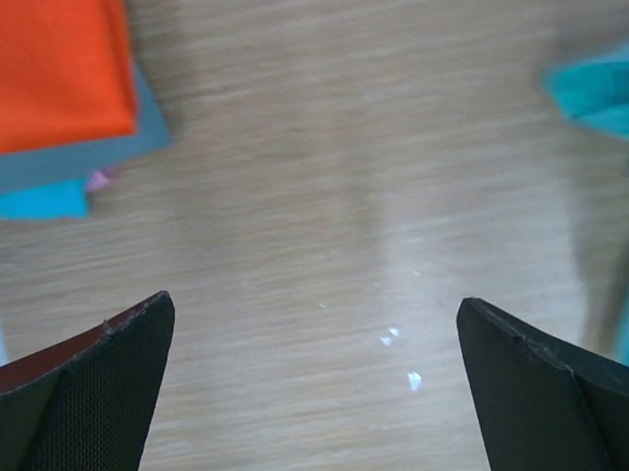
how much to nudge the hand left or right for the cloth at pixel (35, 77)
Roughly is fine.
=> 18 cm to the left
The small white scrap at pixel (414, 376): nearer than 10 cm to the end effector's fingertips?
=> nope
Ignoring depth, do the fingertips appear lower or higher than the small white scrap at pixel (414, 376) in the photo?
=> higher
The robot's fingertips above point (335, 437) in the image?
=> yep
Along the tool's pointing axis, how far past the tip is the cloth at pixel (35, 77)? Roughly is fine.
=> 18 cm
